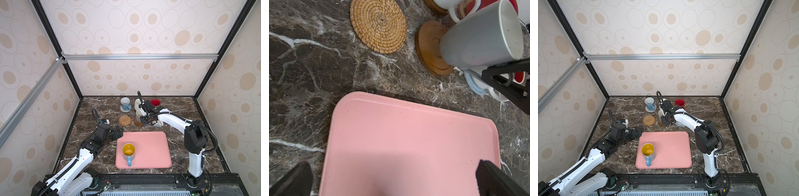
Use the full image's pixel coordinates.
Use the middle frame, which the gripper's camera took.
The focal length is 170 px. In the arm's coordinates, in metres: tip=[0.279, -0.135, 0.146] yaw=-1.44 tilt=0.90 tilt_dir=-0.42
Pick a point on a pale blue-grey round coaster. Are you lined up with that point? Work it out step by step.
Pale blue-grey round coaster: at (474, 86)
Spot straight below the gripper: (331, 149)
Offset right in the picture ≈ 0.314 m
Offset up in the picture ≈ 0.108 m
Picture right, in the arm's axes = (cos(yaw), sin(yaw)) = (cos(-1.44), sin(-1.44)) = (0.130, -0.991)
Picture up, in the arm's axes = (-sin(yaw), cos(yaw)) = (0.991, 0.130)
Move = offset right × picture right + offset up × picture up = 0.314 × (0.130, -0.991) + 0.108 × (0.991, 0.130) = (0.148, -0.297) m
Goal = tip + move = (0.279, -0.135) + (0.148, -0.297) = (0.427, -0.432) m
Length of the move = √(0.148² + (-0.297)²) = 0.332 m
Lined up (within 0.02 m)? 0.332 ≥ 0.02, so no
